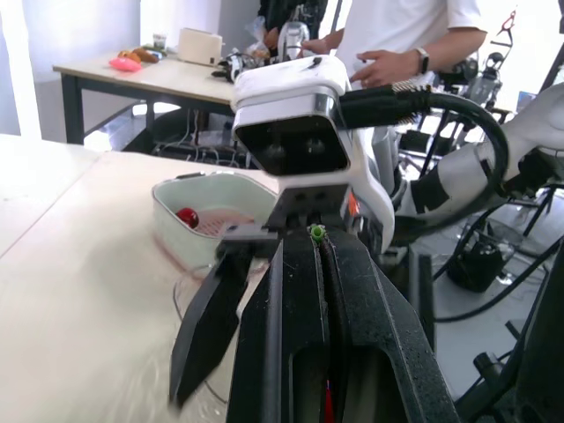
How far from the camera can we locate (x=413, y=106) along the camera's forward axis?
13.4 centimetres

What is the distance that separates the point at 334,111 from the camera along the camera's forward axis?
0.13 m

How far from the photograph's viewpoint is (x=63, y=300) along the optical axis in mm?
342

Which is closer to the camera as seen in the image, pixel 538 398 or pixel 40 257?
pixel 538 398

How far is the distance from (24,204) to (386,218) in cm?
50.3

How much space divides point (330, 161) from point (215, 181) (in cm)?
37.4

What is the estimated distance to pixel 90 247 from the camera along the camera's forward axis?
42.0cm

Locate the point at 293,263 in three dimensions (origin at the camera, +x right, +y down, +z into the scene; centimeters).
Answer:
(0.2, 1.1, 7.1)

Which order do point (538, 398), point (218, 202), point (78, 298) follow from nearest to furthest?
point (538, 398) < point (78, 298) < point (218, 202)

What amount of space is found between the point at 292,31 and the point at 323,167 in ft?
4.78

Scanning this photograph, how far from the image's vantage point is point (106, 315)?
337 millimetres

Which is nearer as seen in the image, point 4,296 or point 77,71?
point 4,296

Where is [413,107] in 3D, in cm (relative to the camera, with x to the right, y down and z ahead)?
(5.0, -4.1, 13.5)

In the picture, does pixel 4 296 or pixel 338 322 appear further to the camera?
pixel 4 296

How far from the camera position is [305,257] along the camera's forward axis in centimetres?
7.4

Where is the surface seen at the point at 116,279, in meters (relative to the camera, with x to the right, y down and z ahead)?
(-0.184, 0.074, 0.380)

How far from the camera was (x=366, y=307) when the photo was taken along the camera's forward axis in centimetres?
6.2

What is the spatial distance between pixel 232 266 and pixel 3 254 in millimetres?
365

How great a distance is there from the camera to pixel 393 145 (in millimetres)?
238

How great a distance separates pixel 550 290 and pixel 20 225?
1.867 ft

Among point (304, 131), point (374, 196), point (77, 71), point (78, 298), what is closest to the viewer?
point (304, 131)

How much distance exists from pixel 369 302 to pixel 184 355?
0.290 ft

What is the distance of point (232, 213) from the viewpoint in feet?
1.69
